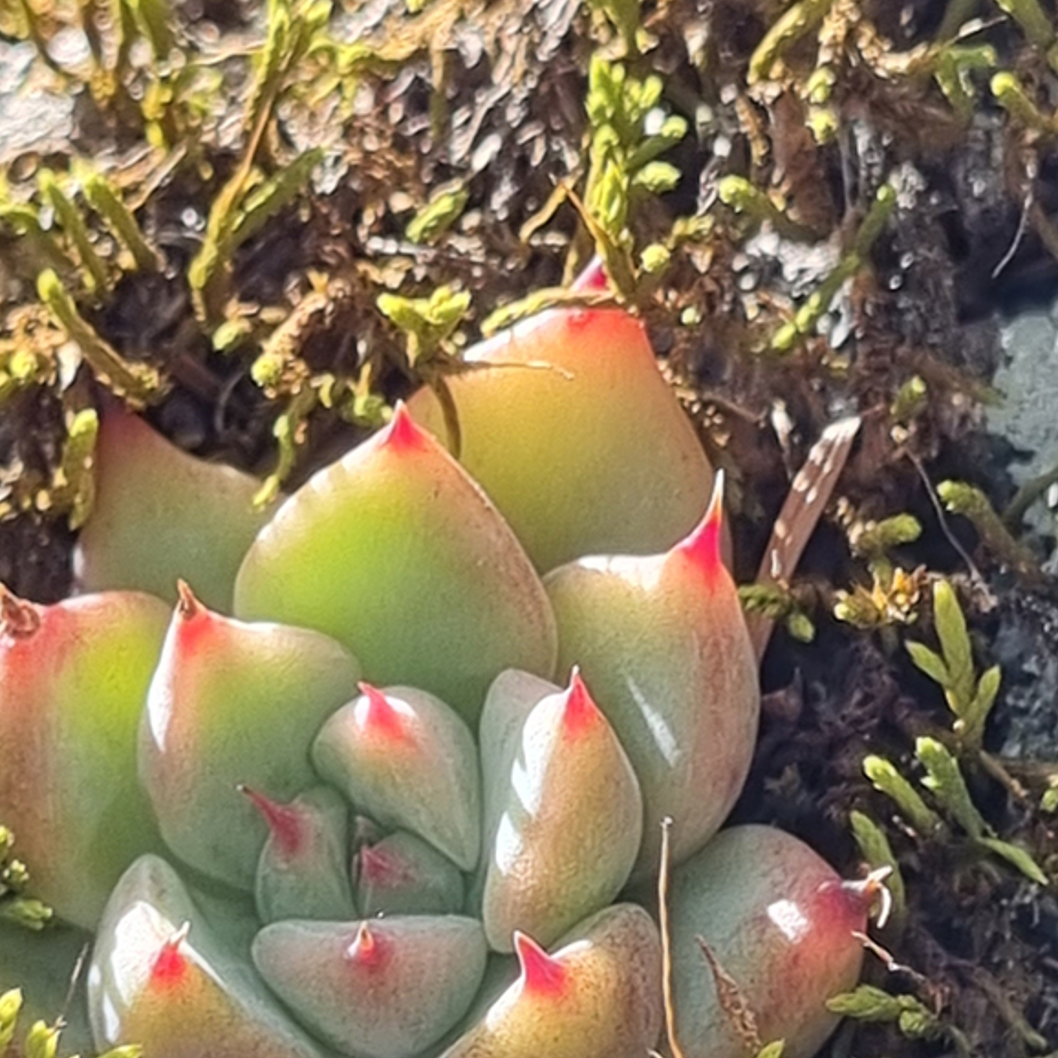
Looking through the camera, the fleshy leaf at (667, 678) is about 6.2 inches away.
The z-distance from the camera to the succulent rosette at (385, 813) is 6.3 inches.
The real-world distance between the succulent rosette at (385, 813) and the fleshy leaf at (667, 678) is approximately 0.7 inches.
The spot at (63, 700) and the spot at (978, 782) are 2.1 inches apart.
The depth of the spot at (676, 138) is 6.7 inches.
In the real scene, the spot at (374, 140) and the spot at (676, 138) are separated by 0.8 inches, point to point.
